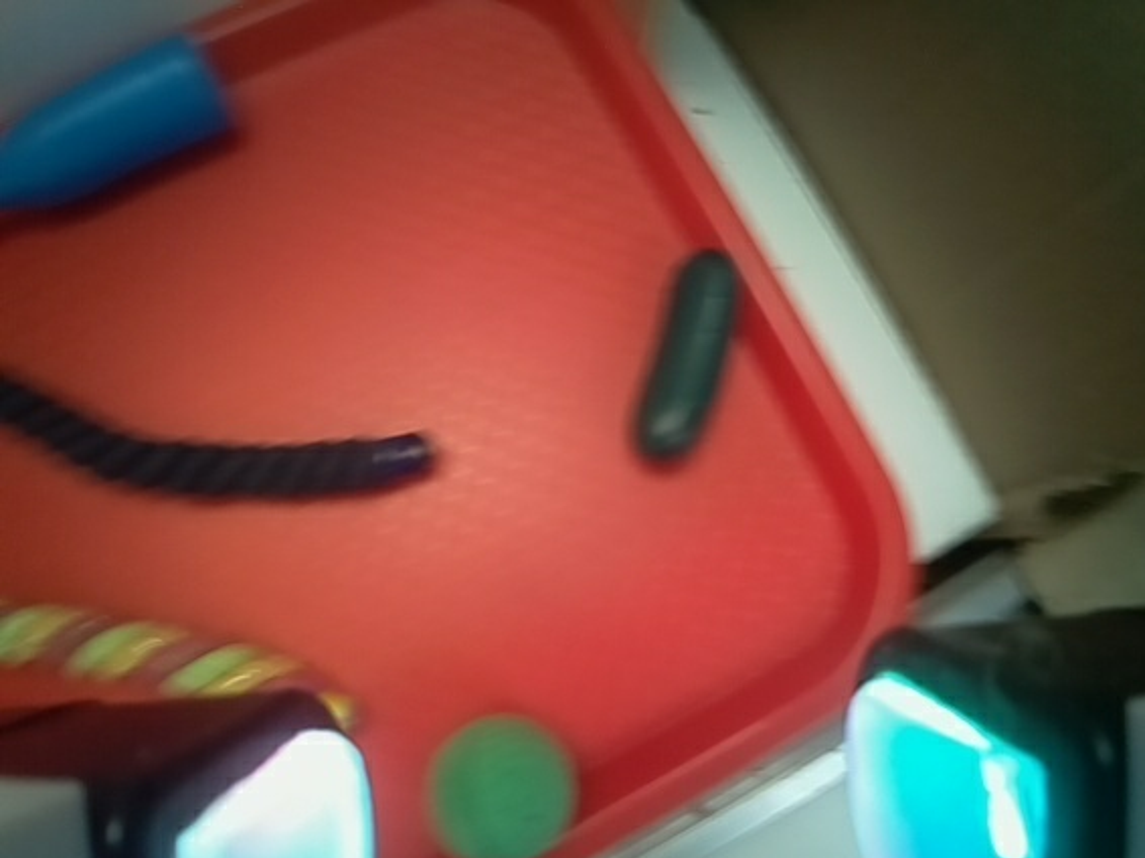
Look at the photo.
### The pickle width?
22 mm

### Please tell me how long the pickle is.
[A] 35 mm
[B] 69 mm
B

